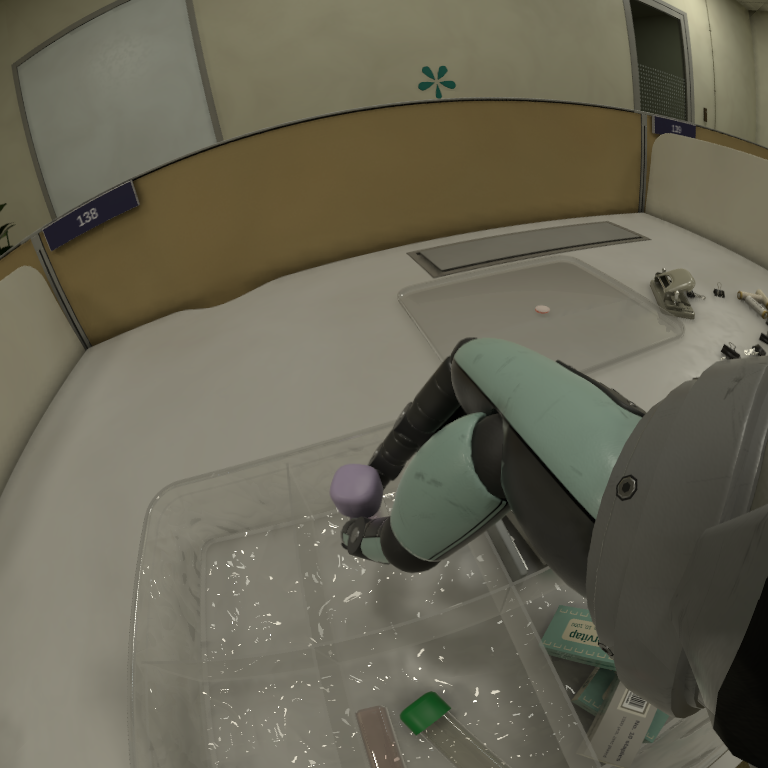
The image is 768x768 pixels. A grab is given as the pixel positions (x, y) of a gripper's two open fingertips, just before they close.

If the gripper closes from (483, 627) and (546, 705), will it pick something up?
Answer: No

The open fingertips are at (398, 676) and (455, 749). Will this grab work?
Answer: Yes

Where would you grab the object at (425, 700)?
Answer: [[403, 688], [449, 737]]

